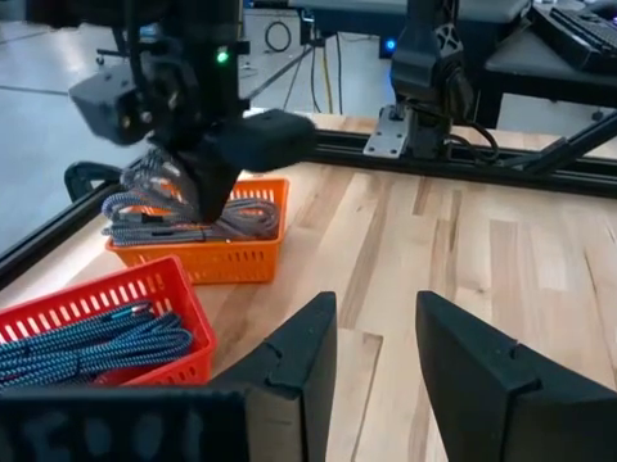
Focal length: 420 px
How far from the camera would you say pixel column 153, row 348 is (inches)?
About 12.3 inches.
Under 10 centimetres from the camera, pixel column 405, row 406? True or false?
False
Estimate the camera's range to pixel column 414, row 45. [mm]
Pixel column 414, row 45 sits about 460 millimetres away.
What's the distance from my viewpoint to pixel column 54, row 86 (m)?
That's 3.713 metres.
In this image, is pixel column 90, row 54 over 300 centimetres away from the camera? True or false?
True
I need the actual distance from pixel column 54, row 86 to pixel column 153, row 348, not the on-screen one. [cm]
Looks like 418.9 centimetres.
